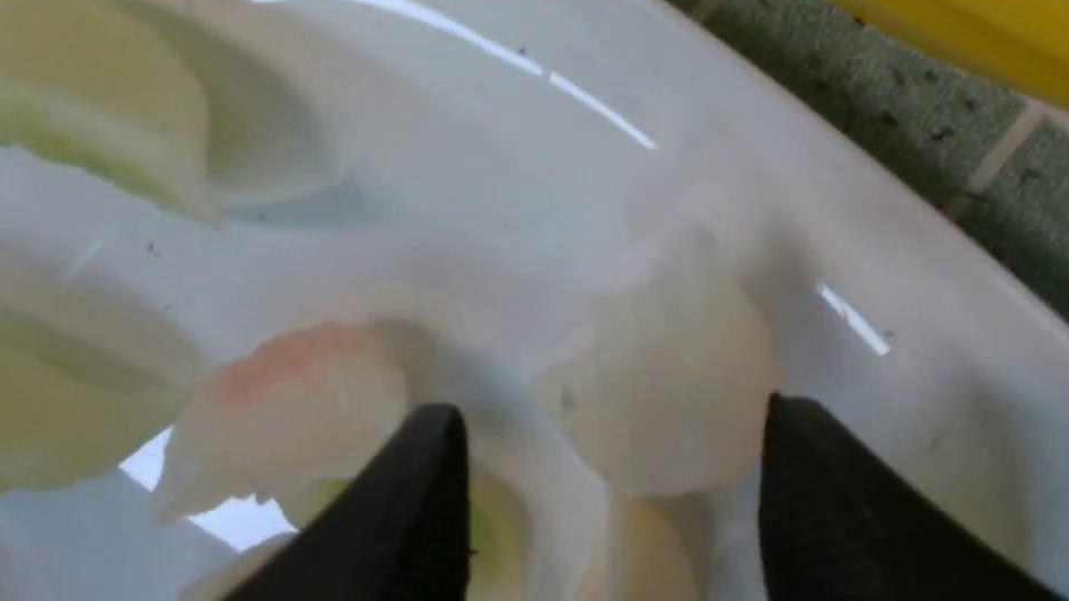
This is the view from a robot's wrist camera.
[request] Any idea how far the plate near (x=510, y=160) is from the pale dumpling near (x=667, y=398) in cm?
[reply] 4 cm
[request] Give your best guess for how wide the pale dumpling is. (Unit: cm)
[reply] 4 cm
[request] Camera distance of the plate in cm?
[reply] 16 cm
